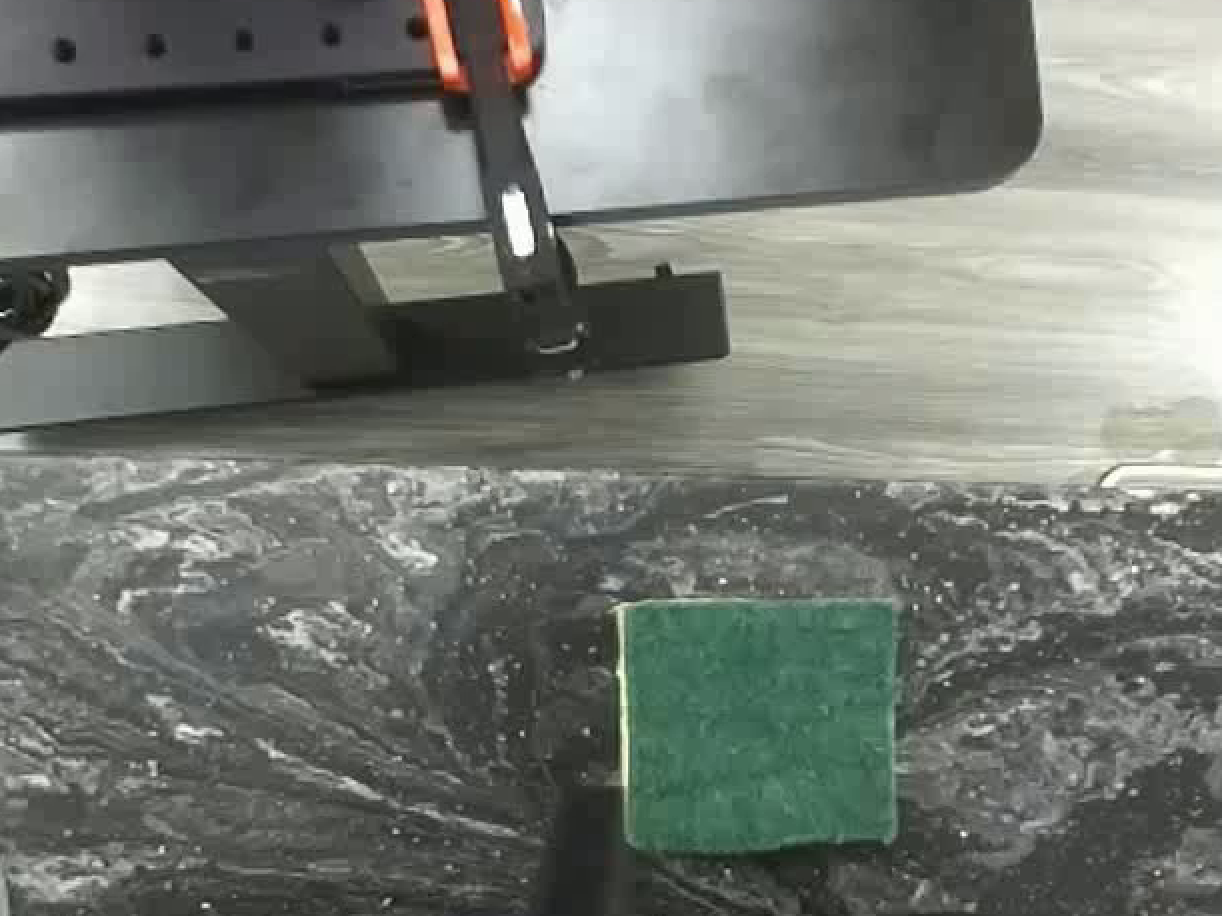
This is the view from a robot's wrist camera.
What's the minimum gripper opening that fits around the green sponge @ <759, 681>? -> Just about 8.0 cm.
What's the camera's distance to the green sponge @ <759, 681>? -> 42.9 cm or so.
